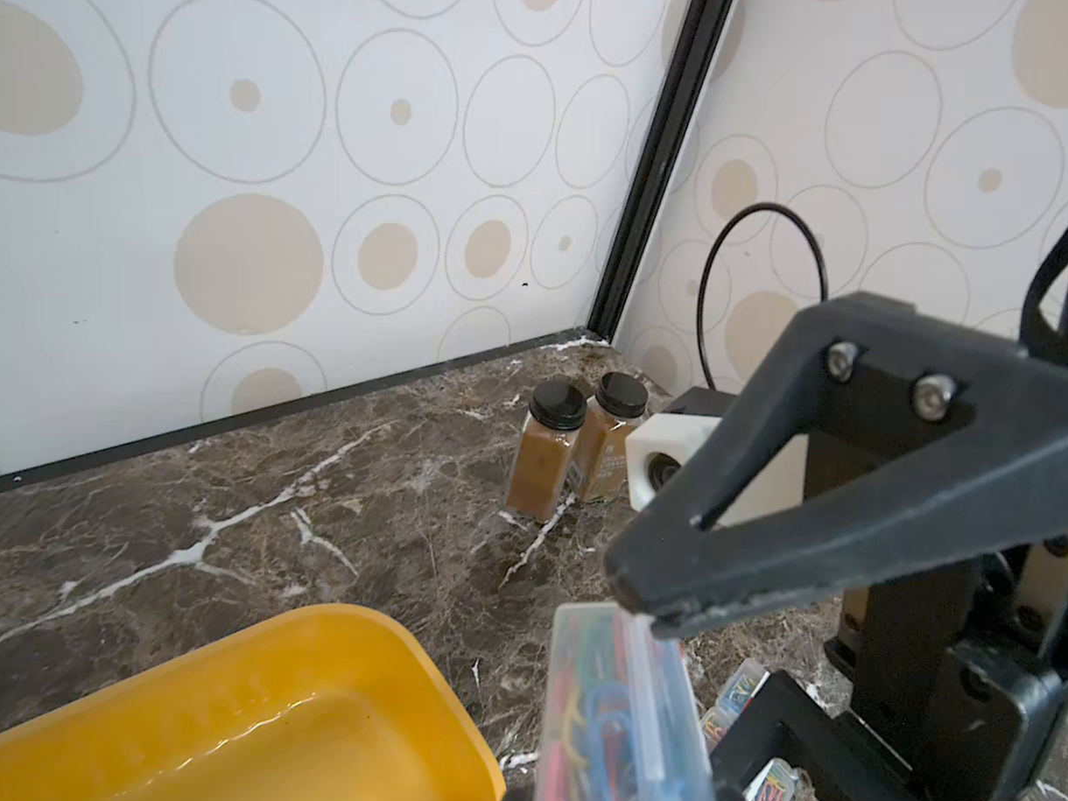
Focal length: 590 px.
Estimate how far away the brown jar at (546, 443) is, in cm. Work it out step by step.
True span ~ 11.0 cm
Edges: (524, 513), (566, 381)
Span in pixels = sqrt((566 - 524)**2 + (513 - 381)**2) = 139 px
Distance = focal length * true span / span in pixels = 590 * 11.0 / 139 = 46.7 cm
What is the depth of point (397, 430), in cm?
51.5
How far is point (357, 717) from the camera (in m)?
0.335
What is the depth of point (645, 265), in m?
0.763
